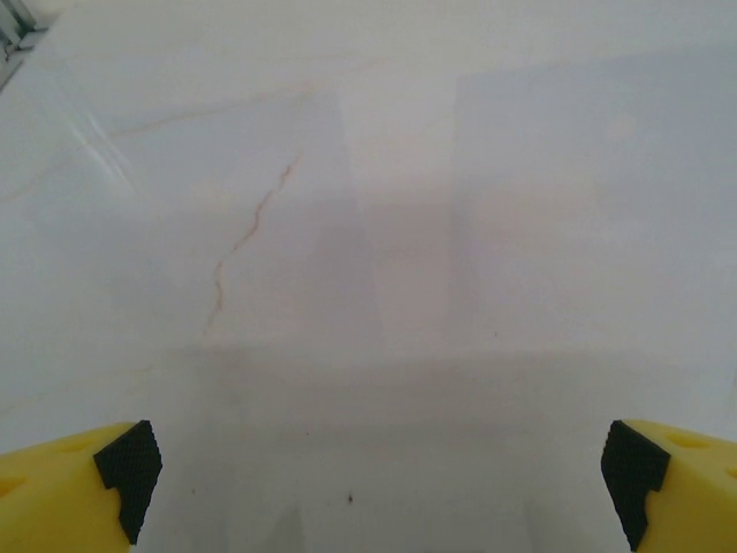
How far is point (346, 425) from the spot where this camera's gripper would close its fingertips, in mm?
52

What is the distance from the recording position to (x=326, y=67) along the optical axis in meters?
0.264

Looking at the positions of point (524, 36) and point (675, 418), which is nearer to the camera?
point (675, 418)

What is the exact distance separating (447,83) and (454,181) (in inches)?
2.94

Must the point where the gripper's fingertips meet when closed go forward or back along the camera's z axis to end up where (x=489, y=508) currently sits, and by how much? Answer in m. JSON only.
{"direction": "forward", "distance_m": 0.032}

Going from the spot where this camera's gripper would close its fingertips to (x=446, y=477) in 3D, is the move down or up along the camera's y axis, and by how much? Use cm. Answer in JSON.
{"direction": "down", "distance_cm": 2.4}

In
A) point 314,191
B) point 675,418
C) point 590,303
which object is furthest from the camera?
point 314,191

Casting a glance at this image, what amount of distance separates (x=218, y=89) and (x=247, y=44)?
1.95 inches

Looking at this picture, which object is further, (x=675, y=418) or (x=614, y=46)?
(x=614, y=46)

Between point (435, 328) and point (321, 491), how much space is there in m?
0.064

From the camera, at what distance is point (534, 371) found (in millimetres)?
146

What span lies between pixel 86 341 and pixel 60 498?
4.72 inches

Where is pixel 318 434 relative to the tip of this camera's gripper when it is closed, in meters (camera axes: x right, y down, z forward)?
(-0.018, 0.015, 0.049)

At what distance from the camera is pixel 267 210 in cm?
20.2

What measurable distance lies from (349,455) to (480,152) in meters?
0.143

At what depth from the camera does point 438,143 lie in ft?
0.702

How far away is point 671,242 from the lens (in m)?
0.168

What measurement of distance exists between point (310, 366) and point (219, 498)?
0.158 feet

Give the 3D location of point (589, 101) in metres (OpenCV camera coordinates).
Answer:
(0.107, -0.084, 0.218)

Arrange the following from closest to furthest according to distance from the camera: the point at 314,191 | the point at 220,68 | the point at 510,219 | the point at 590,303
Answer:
1. the point at 590,303
2. the point at 510,219
3. the point at 314,191
4. the point at 220,68

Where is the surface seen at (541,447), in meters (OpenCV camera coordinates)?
(0.051, 0.051, 0.133)

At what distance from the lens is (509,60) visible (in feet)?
0.805

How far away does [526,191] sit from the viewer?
190 mm

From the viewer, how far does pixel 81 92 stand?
0.925 ft

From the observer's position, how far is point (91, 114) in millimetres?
265

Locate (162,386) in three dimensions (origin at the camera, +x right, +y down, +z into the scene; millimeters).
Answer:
(-73, 39, 158)

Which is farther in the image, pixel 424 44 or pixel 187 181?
pixel 424 44
